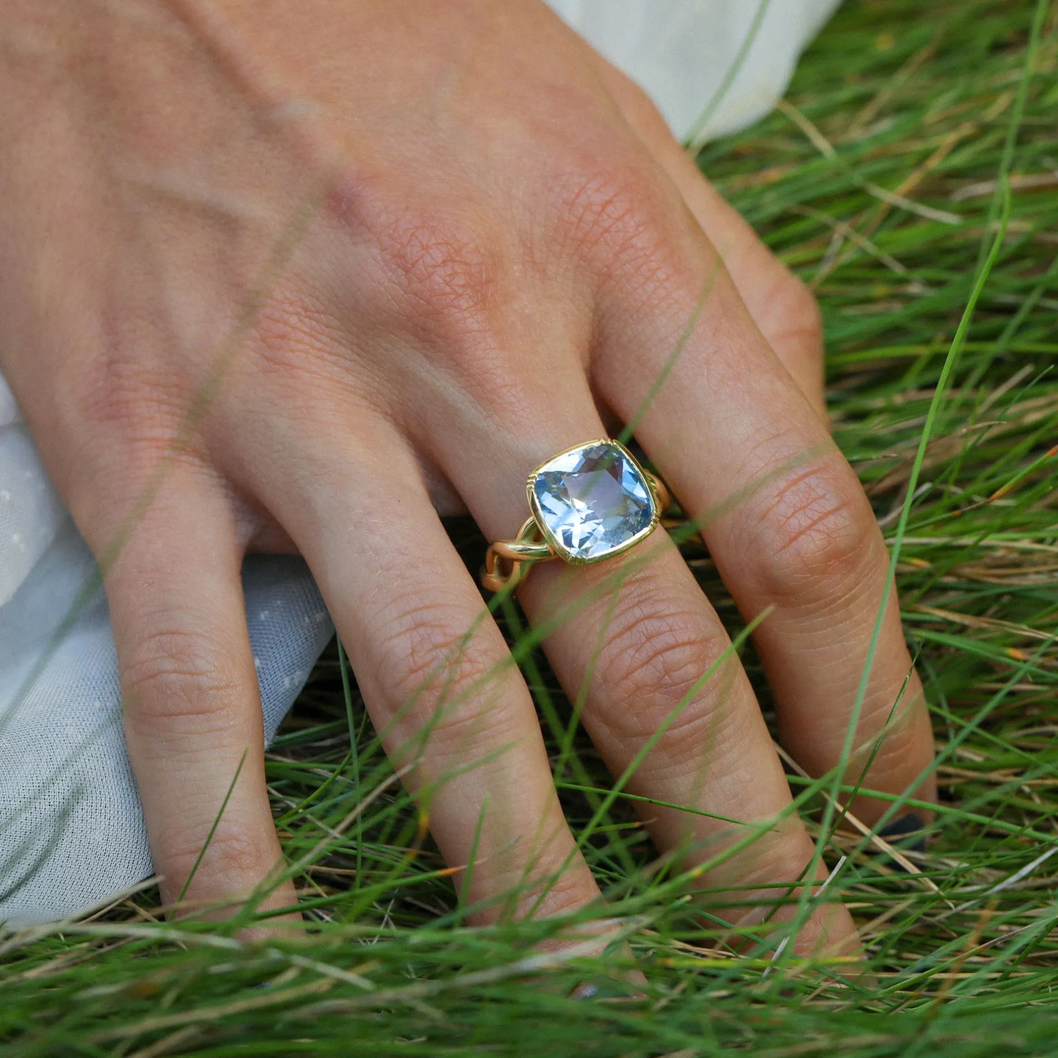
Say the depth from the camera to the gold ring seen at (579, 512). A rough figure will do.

around 6 inches

